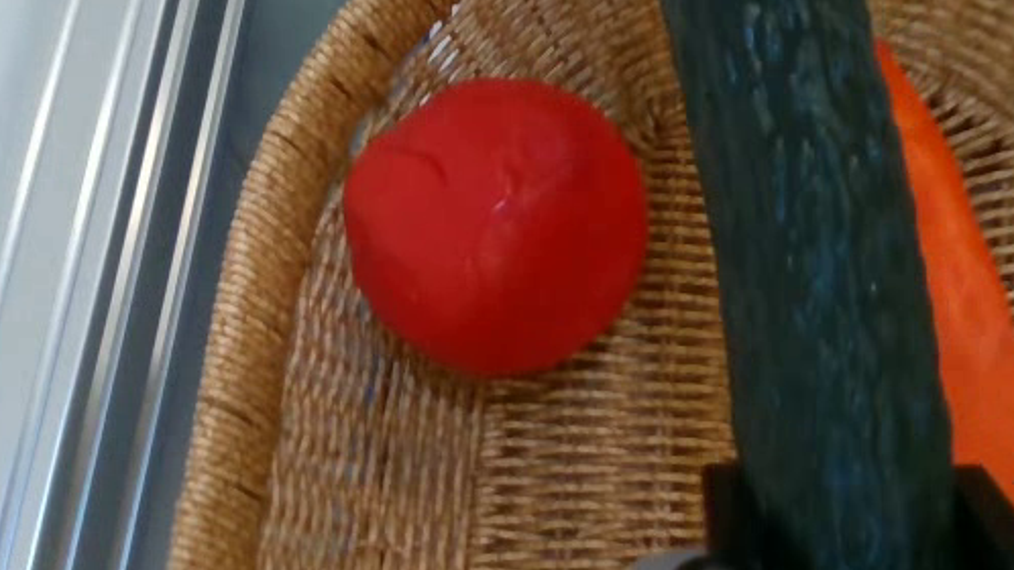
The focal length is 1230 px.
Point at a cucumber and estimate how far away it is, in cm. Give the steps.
Pixel: (807, 283)
Edge pixels: (719, 292), (922, 257)
Apparent size = sqrt((922 - 719)^2 + (292 - 257)^2) = 206 px
Actual size: about 2.6 cm
Depth = focal length * actual size / apparent size = 1230 * 2.6 / 206 = 15.5 cm
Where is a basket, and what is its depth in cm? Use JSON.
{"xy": [334, 505], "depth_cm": 32.8}
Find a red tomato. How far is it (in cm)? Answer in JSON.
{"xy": [497, 224], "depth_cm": 29.8}
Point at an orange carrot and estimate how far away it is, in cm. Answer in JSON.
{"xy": [976, 361], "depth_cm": 28.1}
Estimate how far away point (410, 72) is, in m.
0.345
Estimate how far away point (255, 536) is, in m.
0.310
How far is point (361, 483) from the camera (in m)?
0.333
